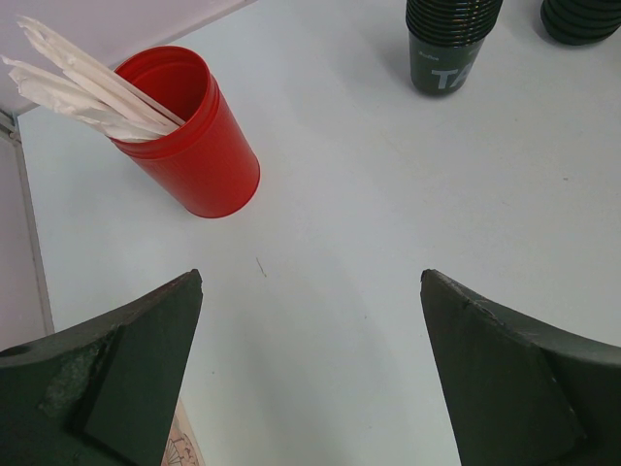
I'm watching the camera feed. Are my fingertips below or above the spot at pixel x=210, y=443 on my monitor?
Above
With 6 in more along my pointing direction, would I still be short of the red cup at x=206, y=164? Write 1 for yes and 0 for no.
1
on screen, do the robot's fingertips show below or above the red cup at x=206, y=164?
Below
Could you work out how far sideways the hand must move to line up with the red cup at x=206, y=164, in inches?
Left by 3.9 in
